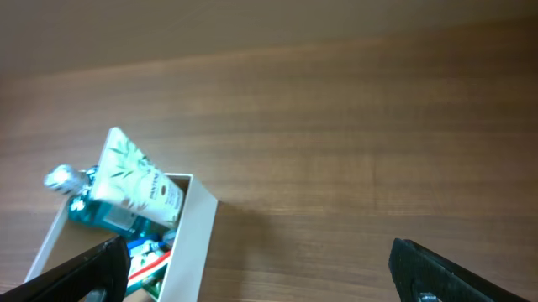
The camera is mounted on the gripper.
Distance, please: fingertips to the translucent teal bottle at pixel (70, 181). 0.306m
